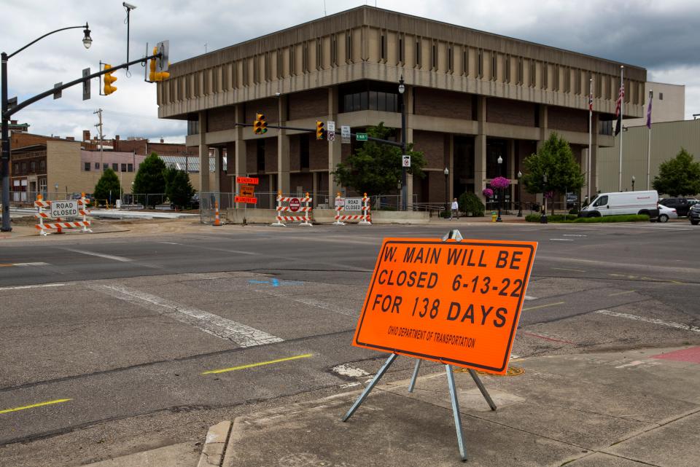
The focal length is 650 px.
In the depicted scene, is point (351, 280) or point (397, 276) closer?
point (397, 276)

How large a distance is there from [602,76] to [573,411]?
3049 inches

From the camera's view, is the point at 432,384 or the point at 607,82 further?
the point at 607,82

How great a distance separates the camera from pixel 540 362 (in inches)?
264

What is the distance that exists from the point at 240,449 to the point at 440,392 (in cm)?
199

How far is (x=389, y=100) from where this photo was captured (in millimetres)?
59531

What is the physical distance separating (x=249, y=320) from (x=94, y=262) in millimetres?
8251

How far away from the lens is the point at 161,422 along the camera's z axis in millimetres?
5051

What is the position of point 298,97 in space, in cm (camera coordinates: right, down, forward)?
(-505, -1340, 6412)

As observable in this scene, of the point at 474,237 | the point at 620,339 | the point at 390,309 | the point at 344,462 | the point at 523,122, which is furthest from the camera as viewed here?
the point at 523,122

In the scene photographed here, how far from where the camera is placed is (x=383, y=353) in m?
7.43

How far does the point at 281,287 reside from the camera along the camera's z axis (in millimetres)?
11781

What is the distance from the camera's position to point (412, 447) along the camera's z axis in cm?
426

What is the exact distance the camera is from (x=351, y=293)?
11.3 metres

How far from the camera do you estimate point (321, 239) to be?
25.3m

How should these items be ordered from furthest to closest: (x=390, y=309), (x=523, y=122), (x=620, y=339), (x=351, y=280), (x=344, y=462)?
(x=523, y=122) > (x=351, y=280) > (x=620, y=339) > (x=390, y=309) > (x=344, y=462)

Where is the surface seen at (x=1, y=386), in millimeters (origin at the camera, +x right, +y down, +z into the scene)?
(-3138, 1377, 5871)

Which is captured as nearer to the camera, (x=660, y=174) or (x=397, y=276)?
(x=397, y=276)

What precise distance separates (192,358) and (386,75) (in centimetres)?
5157

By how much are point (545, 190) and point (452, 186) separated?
15214 millimetres

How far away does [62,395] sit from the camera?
18.5 feet

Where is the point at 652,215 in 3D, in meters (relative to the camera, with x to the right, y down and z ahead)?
(20.32, -1.23, 43.88)

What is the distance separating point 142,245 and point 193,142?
2376 inches
